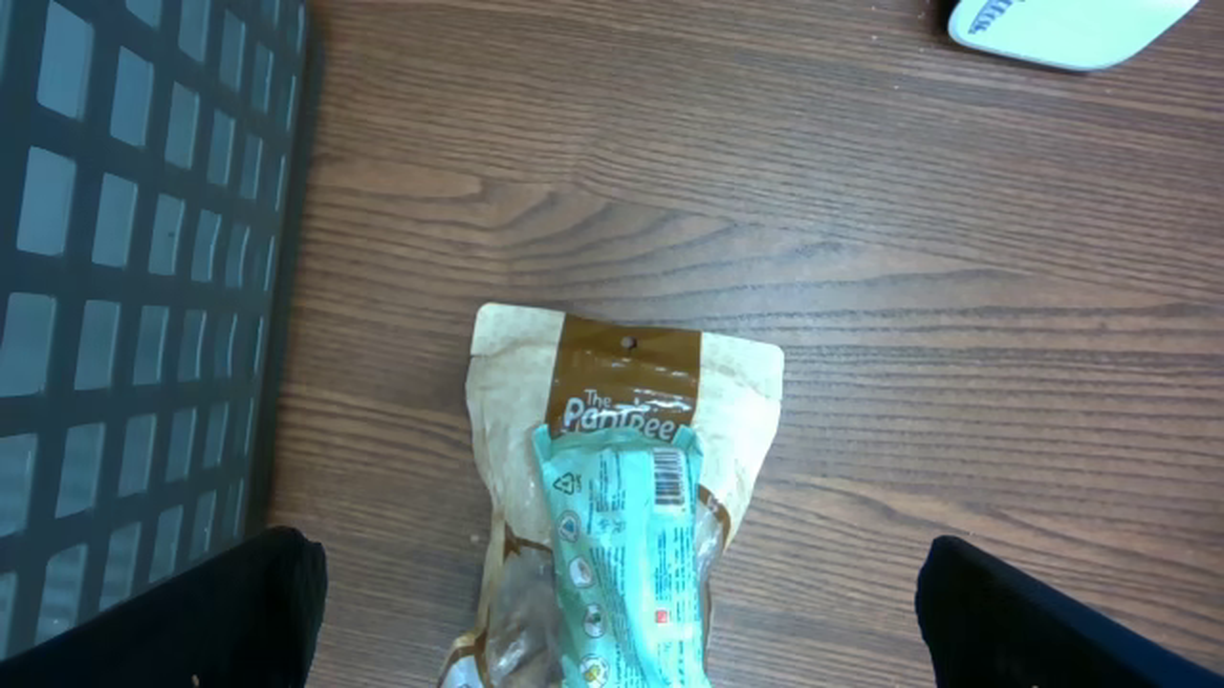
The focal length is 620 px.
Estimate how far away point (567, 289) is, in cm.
31.7
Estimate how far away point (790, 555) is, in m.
0.313
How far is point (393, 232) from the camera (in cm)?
31.9
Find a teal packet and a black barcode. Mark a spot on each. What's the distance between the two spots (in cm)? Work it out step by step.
Teal packet: pixel (618, 474), depth ≈ 26.6 cm
Black barcode: pixel (670, 457), depth ≈ 27.5 cm
Gap across the image ≈ 2.4 cm
Depth gap = 27.5 − 26.6 = 0.9 cm
Straight-line distance = √(gap across the image² + depth gap²) = √(2.4² + 0.9²) = 2.6 cm
